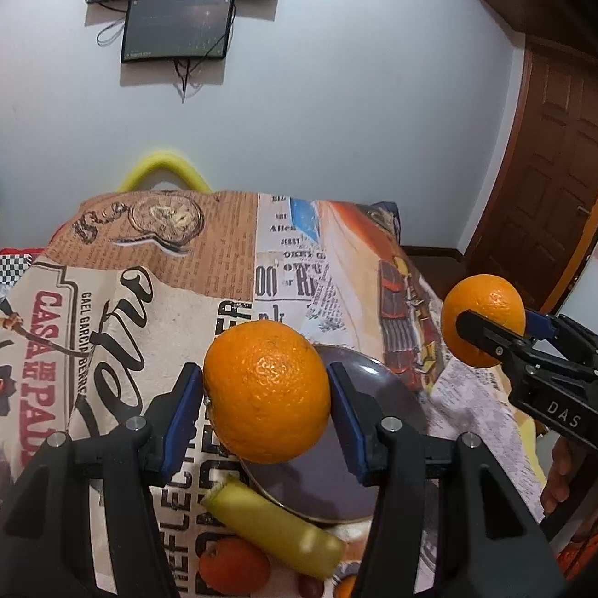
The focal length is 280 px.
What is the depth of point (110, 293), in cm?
30.4
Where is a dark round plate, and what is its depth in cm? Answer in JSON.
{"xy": [326, 483], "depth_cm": 19.6}
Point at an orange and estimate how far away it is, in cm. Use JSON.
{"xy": [267, 391], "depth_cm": 9.4}
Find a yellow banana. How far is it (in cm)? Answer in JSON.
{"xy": [272, 528], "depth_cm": 14.0}
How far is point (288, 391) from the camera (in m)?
0.095
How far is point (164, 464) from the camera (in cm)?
6.5
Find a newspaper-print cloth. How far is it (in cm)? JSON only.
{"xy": [136, 313], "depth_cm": 28.9}
